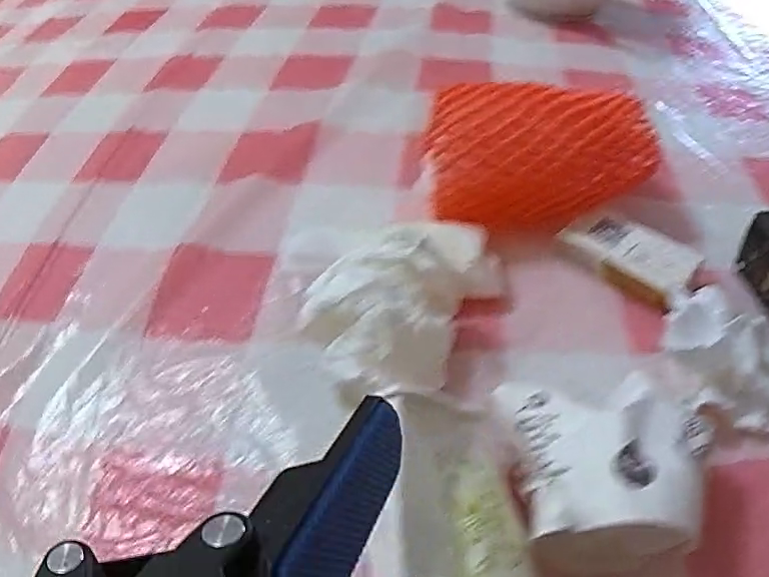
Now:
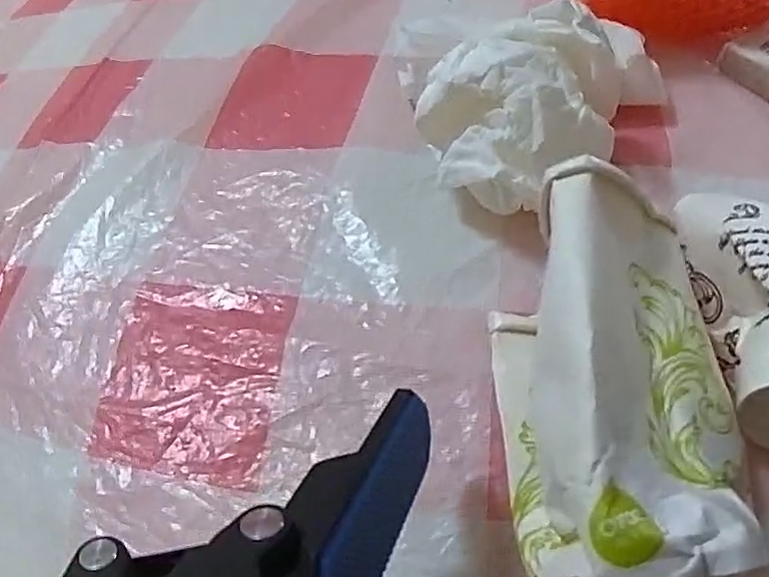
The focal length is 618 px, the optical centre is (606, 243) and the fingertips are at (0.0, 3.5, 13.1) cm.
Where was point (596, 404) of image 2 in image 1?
[403, 554]
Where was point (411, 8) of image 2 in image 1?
[302, 205]
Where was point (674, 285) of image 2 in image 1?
[477, 462]
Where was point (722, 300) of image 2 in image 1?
[524, 466]
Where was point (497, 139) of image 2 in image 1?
[355, 349]
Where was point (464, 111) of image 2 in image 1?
[332, 325]
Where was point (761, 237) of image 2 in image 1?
[545, 422]
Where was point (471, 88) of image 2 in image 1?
[334, 311]
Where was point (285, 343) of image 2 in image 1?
[216, 499]
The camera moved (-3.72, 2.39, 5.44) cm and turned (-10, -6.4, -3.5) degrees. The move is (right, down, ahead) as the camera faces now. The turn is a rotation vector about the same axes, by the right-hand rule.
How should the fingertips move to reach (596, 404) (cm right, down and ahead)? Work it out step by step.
Match in image 1: (403, 554)
Lens distortion: too large to triangulate
Depth by eye ≈ 10.0 cm
Right of the camera = (x - centre x) × depth / focal length = (596 - 606) × 10.0 / 618 = -0.2 cm
Down from the camera = (y - centre y) × depth / focal length = (404 - 243) × 10.0 / 618 = 2.6 cm
Offset = (right, down, depth) - fingertips = (-0.2, 2.6, 10.0) - (0.0, 3.5, 13.1) = (-0.2, -0.9, -3.1) cm
Between the fingers? maybe
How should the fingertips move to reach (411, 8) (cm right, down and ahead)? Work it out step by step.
Match in image 1: (302, 205)
Lens distortion: too large to triangulate
Depth by eye ≈ 25.4 cm
Right of the camera ≈ -8.8 cm
Down from the camera ≈ -10.6 cm
Offset = (right, down, depth) - fingertips = (-8.8, -10.6, 25.4) - (0.0, 3.5, 13.1) = (-8.8, -14.1, 12.3) cm
Between the fingers? no
